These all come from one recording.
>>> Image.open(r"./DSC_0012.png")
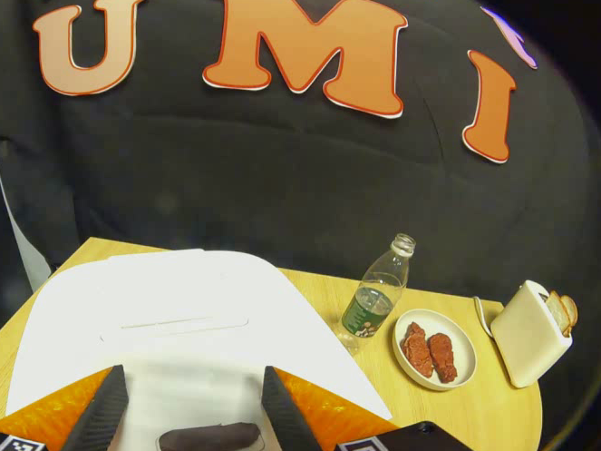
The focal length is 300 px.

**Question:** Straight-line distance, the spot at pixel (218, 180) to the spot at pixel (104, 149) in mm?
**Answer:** approximately 278 millimeters

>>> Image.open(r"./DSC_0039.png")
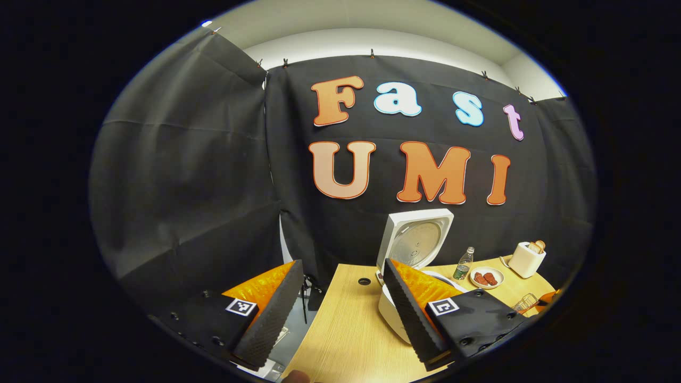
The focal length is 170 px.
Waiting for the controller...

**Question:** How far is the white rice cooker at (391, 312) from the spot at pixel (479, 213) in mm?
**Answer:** approximately 725 millimeters

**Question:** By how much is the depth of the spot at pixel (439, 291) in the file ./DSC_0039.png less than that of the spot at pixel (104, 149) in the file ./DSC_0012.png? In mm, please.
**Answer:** 438 millimeters

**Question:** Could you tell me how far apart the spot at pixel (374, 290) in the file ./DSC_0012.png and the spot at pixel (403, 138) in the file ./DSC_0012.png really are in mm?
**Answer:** approximately 339 millimeters

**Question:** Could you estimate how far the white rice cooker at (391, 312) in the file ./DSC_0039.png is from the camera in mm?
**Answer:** approximately 349 millimeters

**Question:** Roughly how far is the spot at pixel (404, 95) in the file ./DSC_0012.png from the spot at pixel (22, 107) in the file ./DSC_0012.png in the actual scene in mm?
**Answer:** approximately 890 millimeters

